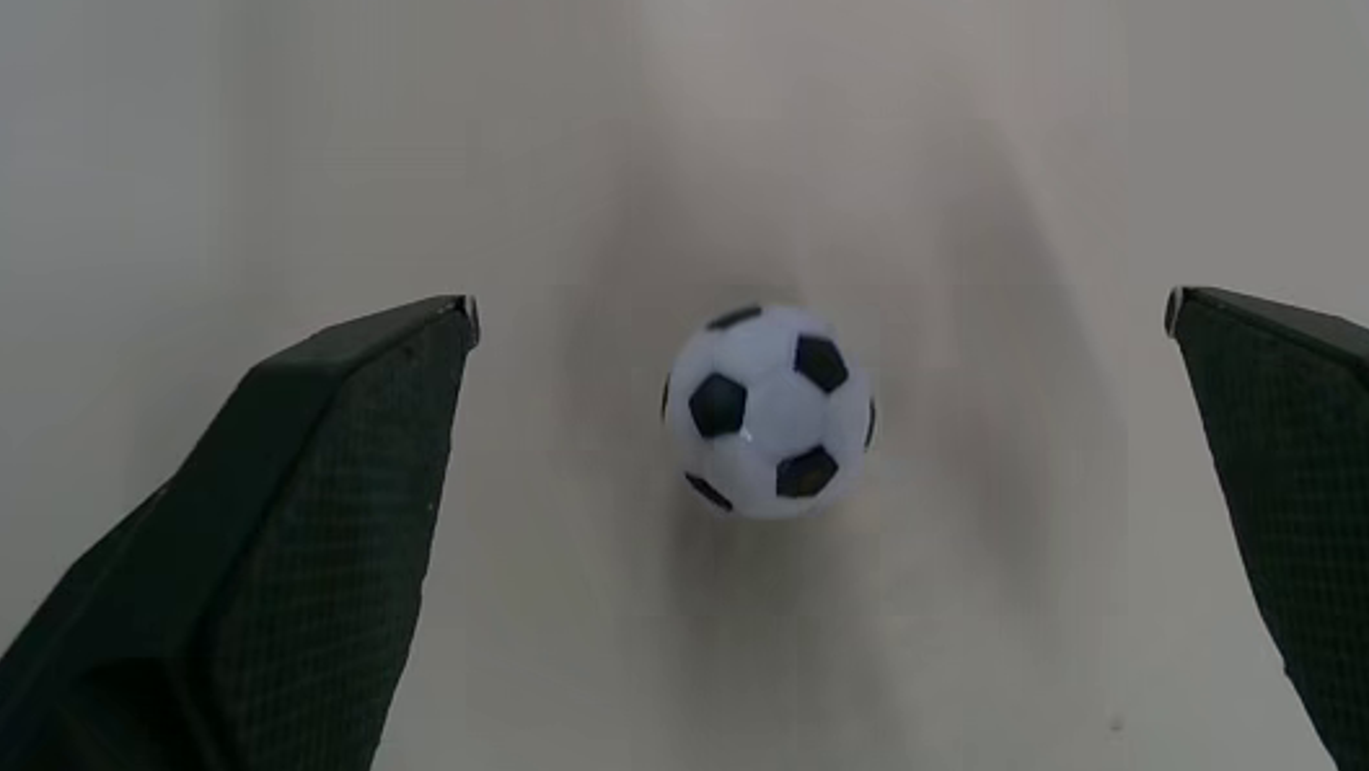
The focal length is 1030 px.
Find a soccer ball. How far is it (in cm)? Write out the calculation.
Location: (767, 407)
Edge pixels: (735, 308), (803, 512)
Span in the image = √((803 - 735)² + (512 - 308)²) = 215 px
Real span ≈ 2.5 cm
Distance = focal length × real span / span in the image = 1030 × 2.5 / 215 = 12.0 cm
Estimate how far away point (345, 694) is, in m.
0.071
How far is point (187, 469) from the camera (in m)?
0.065
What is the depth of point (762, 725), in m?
0.109
